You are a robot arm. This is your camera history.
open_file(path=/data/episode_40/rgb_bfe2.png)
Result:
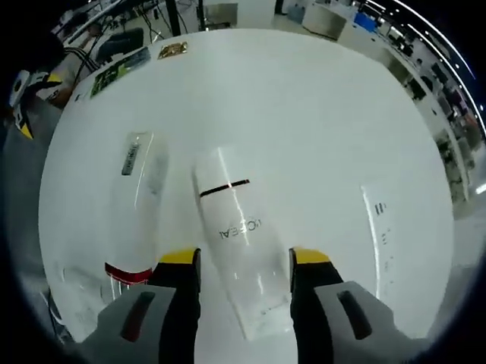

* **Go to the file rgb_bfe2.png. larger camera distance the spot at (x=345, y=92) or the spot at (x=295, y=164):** the spot at (x=345, y=92)
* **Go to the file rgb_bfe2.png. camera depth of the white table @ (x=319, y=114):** 19.3 cm
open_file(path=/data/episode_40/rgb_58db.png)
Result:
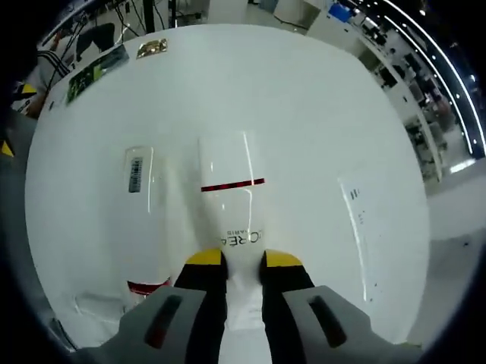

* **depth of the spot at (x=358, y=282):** 17.9 cm
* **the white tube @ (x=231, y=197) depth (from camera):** 10.2 cm
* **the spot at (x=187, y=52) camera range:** 21.1 cm
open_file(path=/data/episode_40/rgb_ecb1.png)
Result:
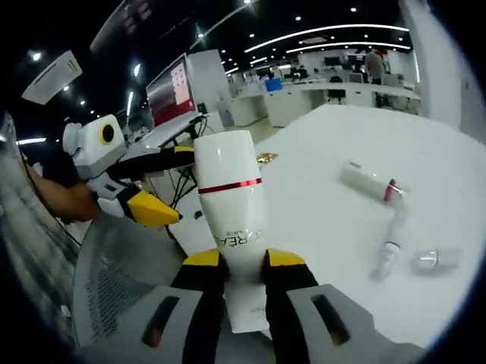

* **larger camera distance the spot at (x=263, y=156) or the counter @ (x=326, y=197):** the spot at (x=263, y=156)
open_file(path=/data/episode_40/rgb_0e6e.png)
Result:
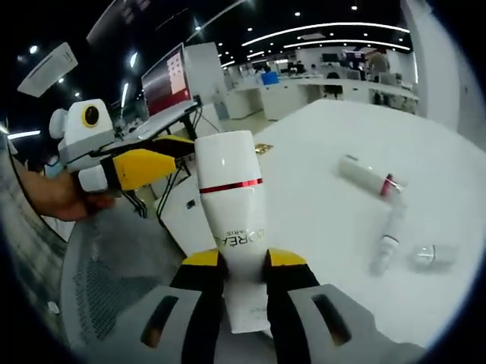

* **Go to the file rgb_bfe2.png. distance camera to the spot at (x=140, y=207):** 11.1 cm
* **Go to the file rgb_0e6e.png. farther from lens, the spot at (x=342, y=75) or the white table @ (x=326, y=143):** the spot at (x=342, y=75)
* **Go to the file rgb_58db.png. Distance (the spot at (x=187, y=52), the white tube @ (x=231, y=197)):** 28.2 cm
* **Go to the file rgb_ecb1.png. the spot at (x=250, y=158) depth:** 9.6 cm
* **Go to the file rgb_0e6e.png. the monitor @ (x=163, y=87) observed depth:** 50.0 cm
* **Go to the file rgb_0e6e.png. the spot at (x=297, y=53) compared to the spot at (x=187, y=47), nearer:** the spot at (x=187, y=47)
